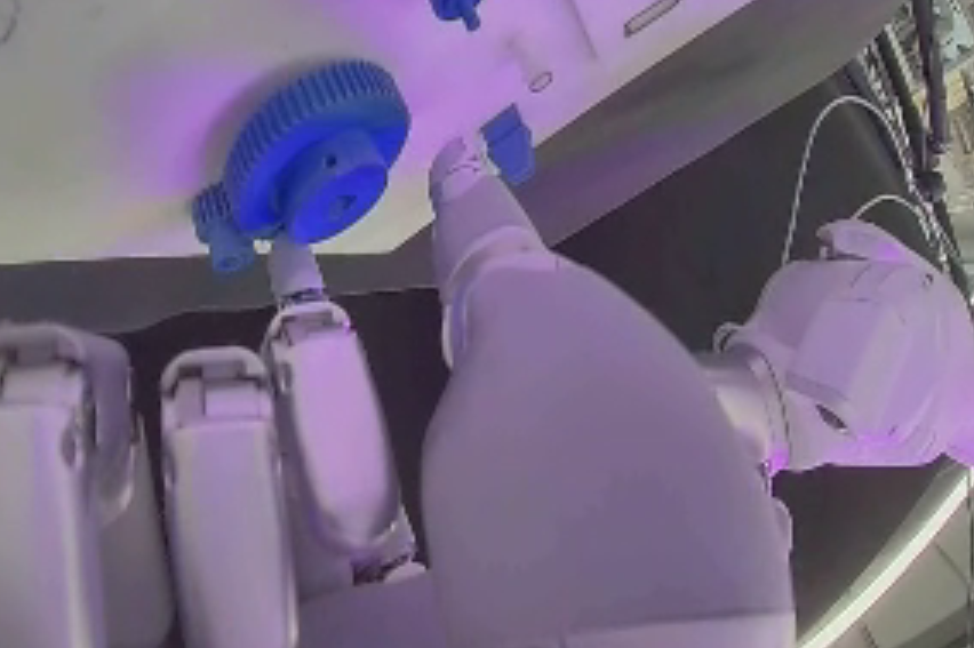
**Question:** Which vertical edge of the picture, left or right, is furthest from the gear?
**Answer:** Right.

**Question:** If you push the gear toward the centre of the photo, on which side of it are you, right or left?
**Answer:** Left.

